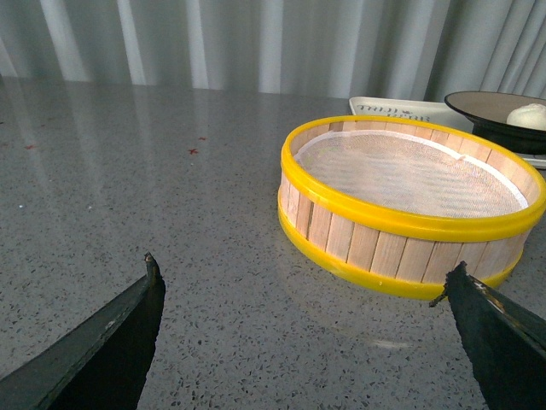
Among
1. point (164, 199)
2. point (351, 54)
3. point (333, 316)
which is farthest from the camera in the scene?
point (351, 54)

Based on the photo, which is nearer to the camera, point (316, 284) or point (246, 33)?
point (316, 284)

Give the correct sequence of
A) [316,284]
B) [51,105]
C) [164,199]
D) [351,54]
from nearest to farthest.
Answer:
[316,284] → [164,199] → [51,105] → [351,54]

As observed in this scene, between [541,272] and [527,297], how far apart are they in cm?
4.2

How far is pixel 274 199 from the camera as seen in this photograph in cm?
35.5

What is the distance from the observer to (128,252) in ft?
0.89

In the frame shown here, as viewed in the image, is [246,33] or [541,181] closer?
[541,181]

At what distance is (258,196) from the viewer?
358 mm

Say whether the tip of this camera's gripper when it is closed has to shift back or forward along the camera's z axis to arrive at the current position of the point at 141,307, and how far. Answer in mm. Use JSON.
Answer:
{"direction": "back", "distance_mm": 20}

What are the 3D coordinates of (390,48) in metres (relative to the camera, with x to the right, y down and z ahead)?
(0.240, -0.330, 0.689)

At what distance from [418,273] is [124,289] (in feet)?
0.67

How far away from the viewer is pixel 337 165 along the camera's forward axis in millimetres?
359

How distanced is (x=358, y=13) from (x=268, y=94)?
0.772 feet

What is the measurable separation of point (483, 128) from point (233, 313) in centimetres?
43.8

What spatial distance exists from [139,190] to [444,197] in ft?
0.99

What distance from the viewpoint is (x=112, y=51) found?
729 mm

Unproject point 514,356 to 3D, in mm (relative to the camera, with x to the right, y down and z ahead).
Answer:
(54, 33, 75)

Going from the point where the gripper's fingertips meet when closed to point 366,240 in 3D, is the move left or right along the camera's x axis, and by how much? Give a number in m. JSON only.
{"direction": "right", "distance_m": 0.055}

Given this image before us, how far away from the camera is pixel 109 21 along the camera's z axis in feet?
2.28

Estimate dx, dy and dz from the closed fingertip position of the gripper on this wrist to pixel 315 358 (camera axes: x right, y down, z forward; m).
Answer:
(0.016, 0.065, 0.097)

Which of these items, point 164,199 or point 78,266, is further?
point 164,199

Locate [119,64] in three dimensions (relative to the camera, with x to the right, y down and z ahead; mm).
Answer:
(-336, -319, 739)

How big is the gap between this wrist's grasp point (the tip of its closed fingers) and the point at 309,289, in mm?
150

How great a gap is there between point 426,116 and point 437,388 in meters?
0.60

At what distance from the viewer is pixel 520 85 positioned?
673 mm

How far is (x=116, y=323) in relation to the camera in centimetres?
7.4

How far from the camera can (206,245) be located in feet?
0.93
